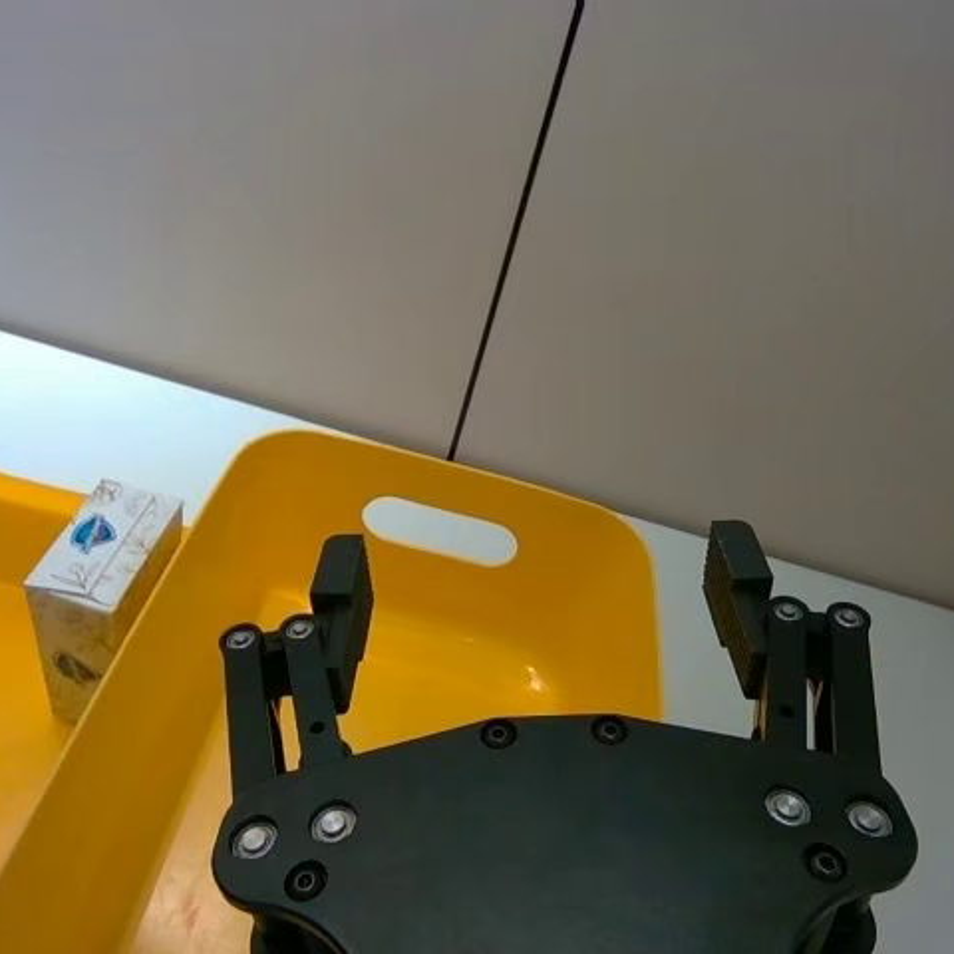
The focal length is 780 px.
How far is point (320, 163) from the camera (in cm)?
41.7
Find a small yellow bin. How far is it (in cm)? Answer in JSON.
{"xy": [537, 635], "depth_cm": 43.4}
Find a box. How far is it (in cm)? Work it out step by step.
Position in the image: (92, 585)
Edge pixels: (42, 667), (141, 492)
Size in pixels = sqrt((141 - 42)^2 + (667 - 492)^2) = 201 px
True size ≈ 8.1 cm
Distance from the camera = focal length * true size / size in pixels = 780 * 8.1 / 201 = 31.4 cm
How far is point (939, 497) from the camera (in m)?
0.486
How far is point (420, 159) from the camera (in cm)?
40.6
